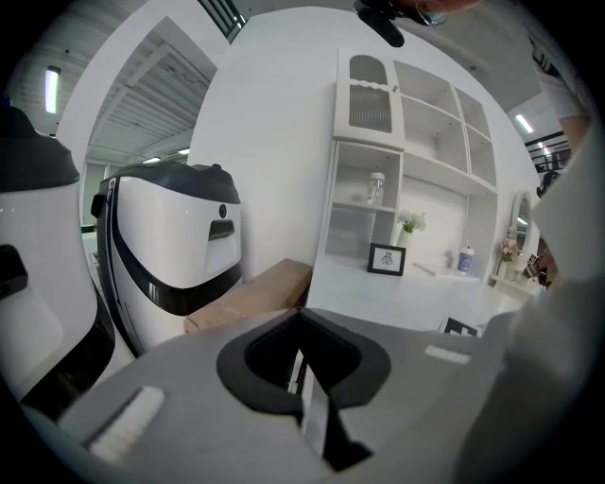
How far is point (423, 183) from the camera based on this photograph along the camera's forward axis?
0.661m

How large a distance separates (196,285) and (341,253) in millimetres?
698

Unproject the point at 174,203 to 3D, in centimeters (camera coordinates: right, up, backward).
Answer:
(-34.9, 10.1, -31.4)

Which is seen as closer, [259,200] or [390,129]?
[390,129]

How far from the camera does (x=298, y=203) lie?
0.784m

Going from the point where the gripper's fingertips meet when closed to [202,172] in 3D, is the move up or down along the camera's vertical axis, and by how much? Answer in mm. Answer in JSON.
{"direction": "up", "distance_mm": 274}

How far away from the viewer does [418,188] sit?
0.674 m

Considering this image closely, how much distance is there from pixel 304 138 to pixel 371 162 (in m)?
0.398

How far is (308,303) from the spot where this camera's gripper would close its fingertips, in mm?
177

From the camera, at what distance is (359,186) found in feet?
2.399

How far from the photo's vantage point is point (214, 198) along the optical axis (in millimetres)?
448

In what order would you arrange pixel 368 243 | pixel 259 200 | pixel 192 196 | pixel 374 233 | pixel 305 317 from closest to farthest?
pixel 305 317 < pixel 192 196 < pixel 374 233 < pixel 368 243 < pixel 259 200

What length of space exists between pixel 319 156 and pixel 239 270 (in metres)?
0.761

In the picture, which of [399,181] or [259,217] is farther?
[259,217]

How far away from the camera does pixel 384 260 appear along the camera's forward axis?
502 millimetres

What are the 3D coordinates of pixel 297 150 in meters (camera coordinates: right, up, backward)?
(-0.017, 0.512, -0.740)

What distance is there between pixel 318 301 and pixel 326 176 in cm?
66.3

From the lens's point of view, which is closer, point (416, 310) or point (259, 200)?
point (416, 310)

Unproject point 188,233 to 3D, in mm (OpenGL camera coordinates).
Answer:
(-331, 21, -360)

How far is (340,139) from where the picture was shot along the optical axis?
48.7cm

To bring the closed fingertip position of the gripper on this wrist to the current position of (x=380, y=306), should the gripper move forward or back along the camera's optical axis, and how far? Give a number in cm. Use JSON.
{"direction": "forward", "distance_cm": 17.0}

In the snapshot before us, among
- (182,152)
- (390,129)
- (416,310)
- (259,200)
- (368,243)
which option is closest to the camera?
(416,310)

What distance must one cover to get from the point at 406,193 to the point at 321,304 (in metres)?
0.816

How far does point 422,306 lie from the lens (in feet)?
0.899

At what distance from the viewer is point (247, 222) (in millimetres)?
863

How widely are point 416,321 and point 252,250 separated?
85.9cm

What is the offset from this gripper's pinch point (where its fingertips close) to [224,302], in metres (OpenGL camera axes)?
(-0.209, -0.112, -0.225)
